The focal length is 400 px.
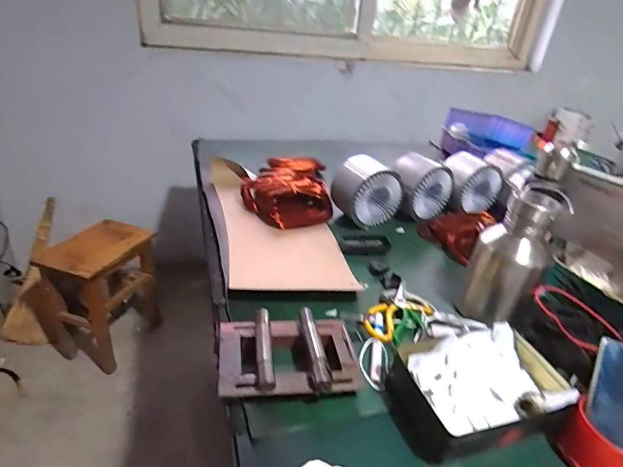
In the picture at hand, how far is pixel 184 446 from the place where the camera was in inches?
50.19

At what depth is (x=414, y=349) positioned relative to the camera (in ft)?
1.96

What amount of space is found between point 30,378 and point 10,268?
1.758ft

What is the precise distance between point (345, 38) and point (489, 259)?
4.992 ft

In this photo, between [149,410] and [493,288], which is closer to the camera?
[493,288]

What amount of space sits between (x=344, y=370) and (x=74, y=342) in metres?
1.40

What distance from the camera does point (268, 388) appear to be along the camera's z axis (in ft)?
1.70

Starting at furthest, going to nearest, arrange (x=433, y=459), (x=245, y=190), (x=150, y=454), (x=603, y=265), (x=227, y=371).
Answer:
(x=150, y=454)
(x=245, y=190)
(x=603, y=265)
(x=227, y=371)
(x=433, y=459)

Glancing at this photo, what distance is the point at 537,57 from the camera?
2.33 m

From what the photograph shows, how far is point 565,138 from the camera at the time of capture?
2.36 metres

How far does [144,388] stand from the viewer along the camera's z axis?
4.765 feet

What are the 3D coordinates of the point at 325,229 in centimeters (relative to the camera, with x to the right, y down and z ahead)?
(3.4, -1.0, 100.4)

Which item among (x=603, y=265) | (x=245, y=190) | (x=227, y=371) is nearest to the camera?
(x=227, y=371)

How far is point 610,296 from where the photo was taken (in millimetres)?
751

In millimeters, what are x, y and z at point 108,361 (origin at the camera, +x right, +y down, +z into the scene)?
(-750, 473, 1479)

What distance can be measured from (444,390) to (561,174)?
46.9cm

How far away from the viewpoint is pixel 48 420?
4.484 feet

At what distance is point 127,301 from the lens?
182.2 cm

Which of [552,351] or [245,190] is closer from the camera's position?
[552,351]

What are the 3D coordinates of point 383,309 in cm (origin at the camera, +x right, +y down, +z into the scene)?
(13.1, 13.6, 72.2)

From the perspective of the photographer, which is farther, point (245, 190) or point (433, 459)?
point (245, 190)

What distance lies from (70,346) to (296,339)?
132.7 centimetres

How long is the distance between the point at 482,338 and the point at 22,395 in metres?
1.58
